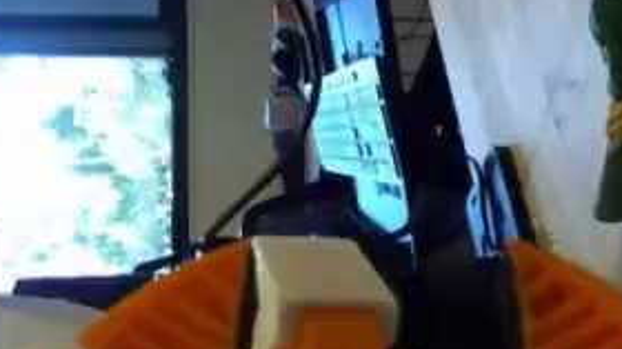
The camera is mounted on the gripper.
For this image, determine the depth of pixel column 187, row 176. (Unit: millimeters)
Approximately 3077 millimeters.
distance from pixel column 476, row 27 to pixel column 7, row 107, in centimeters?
Approximately 294.6 centimeters.
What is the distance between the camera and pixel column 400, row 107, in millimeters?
Approximately 808 millimeters.
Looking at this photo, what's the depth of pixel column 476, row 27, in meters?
Approximately 0.570 meters.
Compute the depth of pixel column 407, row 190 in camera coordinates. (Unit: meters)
Approximately 0.769 meters.
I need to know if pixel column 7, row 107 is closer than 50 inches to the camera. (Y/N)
N.
